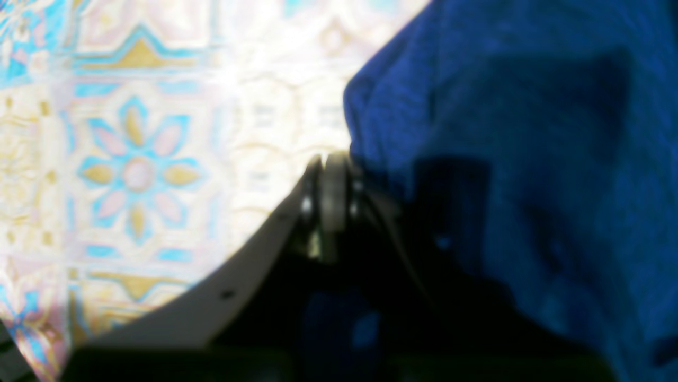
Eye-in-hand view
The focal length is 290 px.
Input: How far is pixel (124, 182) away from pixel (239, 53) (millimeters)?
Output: 84 millimeters
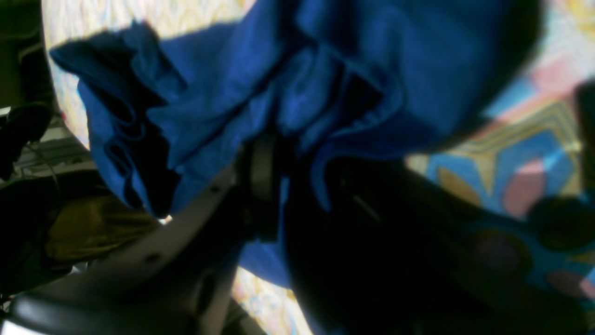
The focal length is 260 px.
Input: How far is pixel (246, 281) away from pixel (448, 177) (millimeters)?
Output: 167 millimeters
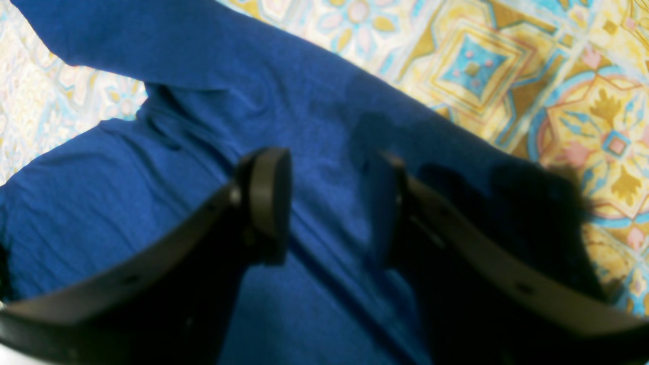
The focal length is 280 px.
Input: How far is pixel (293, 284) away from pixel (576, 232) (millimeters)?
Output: 189 millimeters
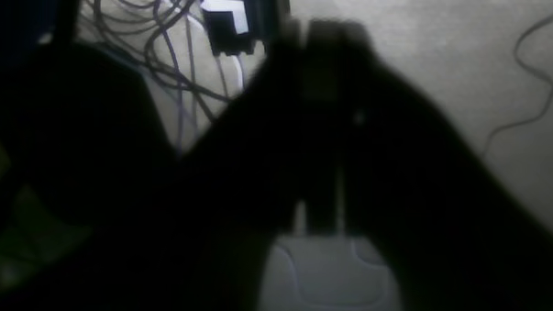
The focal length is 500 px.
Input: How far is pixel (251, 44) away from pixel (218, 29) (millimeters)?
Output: 49 millimeters
